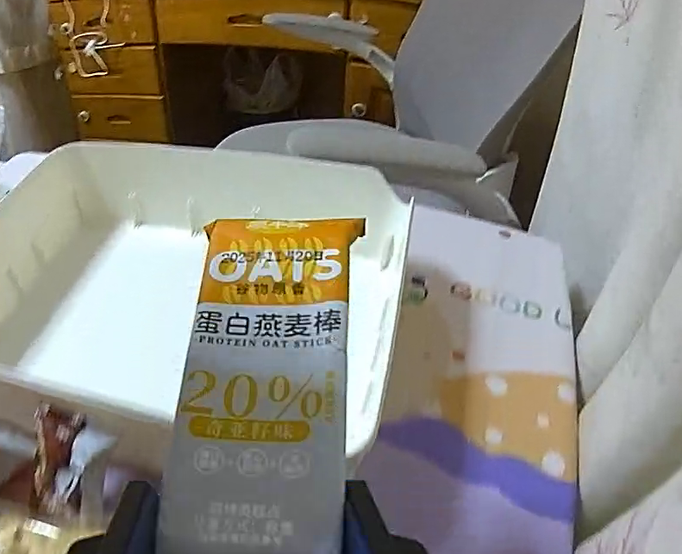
hey which is further back, the wooden desk at pixel x=124, y=22 or the orange-and-grey oat bar at pixel x=261, y=401 wooden desk
How far into the scene is the grey chair at pixel x=484, y=22, counting from the camera in cm? Round it. Digits only. 73
How far off is the surface at x=56, y=364 from whoever took this picture in cm? Round it. Digits only. 35
Looking at this photo, would you say the surface at x=560, y=183 is nearer to the camera than the white plastic bin at pixel x=71, y=315? Return a boolean. False
